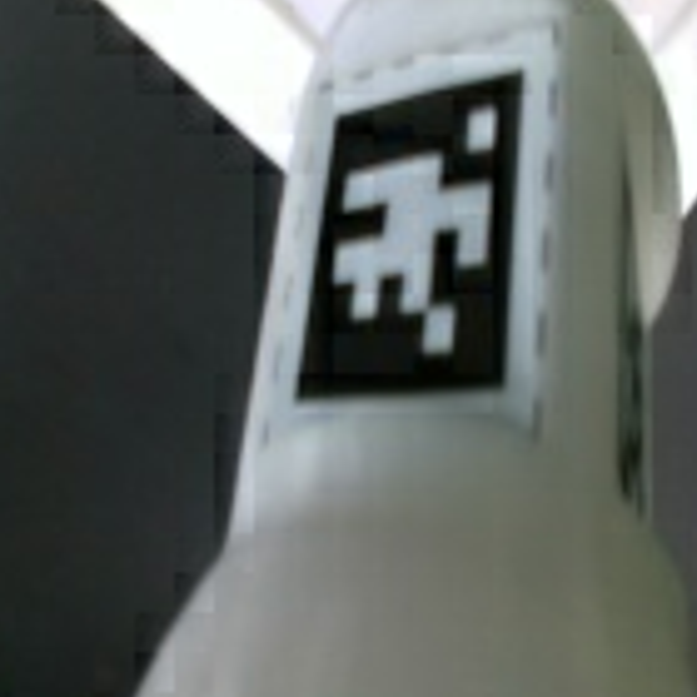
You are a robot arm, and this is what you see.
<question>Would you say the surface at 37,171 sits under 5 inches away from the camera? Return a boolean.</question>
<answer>False</answer>
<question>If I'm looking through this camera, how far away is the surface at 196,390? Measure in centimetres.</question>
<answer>27</answer>
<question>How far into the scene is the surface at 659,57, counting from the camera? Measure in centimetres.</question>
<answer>16</answer>
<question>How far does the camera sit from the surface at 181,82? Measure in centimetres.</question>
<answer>22</answer>
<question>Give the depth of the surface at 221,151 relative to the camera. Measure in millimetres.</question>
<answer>225</answer>
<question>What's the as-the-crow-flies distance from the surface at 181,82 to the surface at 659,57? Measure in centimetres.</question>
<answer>12</answer>
